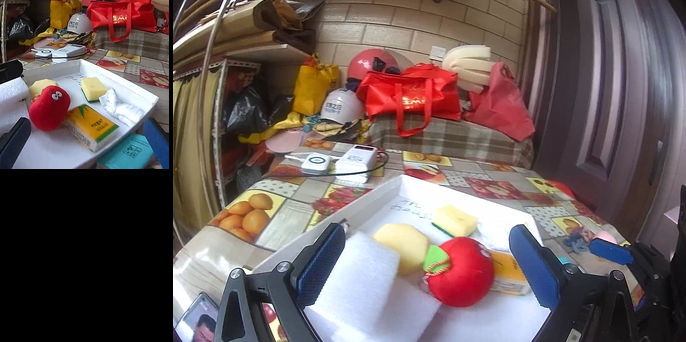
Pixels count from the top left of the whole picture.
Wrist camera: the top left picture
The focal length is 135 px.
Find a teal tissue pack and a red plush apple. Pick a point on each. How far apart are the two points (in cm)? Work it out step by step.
Teal tissue pack: pixel (127, 158), depth ≈ 12.9 cm
Red plush apple: pixel (49, 107), depth ≈ 16.9 cm
Difference in the image plane ≈ 10.9 cm
Depth difference = 16.9 - 12.9 = 4.0 cm
Straight-line distance = √(difference in the image plane² + depth difference²) = √(10.9² + 4.0²) = 11.6 cm
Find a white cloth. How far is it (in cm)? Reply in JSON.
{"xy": [121, 107], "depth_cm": 21.8}
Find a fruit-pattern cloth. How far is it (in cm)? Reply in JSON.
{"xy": [165, 79], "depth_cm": 40.4}
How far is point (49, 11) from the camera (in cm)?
110.8
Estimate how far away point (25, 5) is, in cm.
102.4
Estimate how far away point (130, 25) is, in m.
0.64
